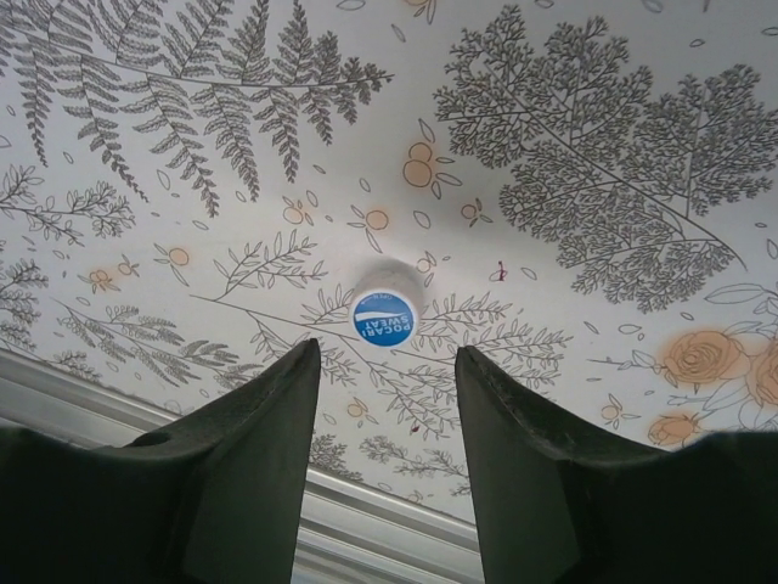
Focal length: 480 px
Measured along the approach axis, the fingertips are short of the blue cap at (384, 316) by 33 millimeters.
